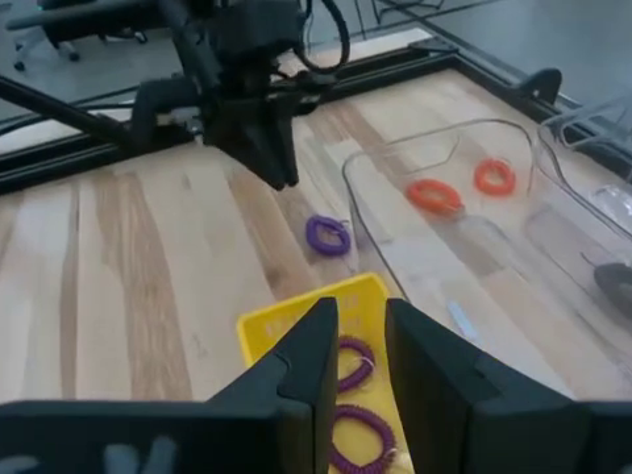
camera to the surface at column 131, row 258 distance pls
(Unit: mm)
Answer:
About 448 millimetres
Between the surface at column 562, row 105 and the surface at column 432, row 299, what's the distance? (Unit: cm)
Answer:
About 36.5 centimetres
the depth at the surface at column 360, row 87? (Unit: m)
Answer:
About 0.649 metres
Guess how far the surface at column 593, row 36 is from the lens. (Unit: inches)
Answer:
About 111.2 inches
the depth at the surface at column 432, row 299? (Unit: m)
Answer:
About 0.375 metres
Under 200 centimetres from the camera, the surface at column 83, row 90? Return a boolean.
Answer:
False
